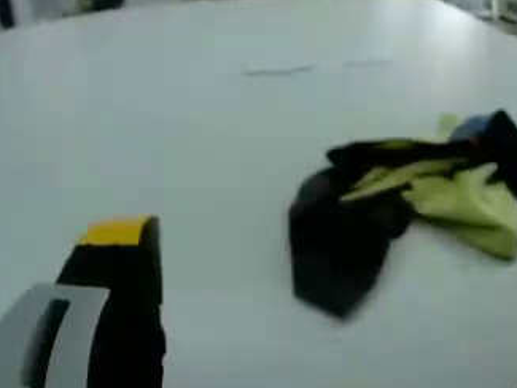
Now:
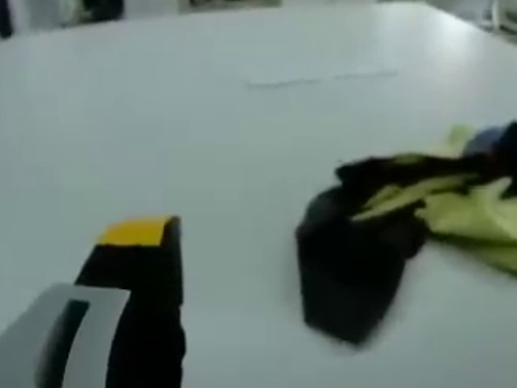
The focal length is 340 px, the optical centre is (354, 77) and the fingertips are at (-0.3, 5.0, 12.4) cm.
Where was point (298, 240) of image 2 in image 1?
[290, 218]
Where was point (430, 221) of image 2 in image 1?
[416, 203]
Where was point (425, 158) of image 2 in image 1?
[413, 142]
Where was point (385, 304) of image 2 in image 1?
[372, 282]
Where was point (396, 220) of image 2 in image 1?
[383, 201]
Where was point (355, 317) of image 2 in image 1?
[343, 293]
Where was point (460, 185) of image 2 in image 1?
[447, 169]
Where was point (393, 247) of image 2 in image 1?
[380, 226]
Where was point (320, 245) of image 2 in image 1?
[310, 224]
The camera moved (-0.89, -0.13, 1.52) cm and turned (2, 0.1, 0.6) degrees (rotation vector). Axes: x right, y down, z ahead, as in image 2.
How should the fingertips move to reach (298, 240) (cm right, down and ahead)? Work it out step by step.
Match in image 1: (290, 218)
Lens distortion: too large to triangulate
Depth ~ 24.5 cm
Right of the camera ~ -4.4 cm
Down from the camera ~ 12.9 cm
Offset = (right, down, depth) - fingertips = (-4.4, 12.9, 24.5) - (-0.3, 5.0, 12.4) = (-4.1, 7.9, 12.1) cm
If I closed now, would that point be between the fingertips? no
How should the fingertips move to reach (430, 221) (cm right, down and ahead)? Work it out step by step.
Match in image 1: (416, 203)
Lens distortion: too large to triangulate
Depth ~ 29.3 cm
Right of the camera ~ 7.2 cm
Down from the camera ~ 13.5 cm
Offset = (right, down, depth) - fingertips = (7.2, 13.5, 29.3) - (-0.3, 5.0, 12.4) = (7.5, 8.5, 16.9) cm
If I closed now, would that point be between the fingertips? no
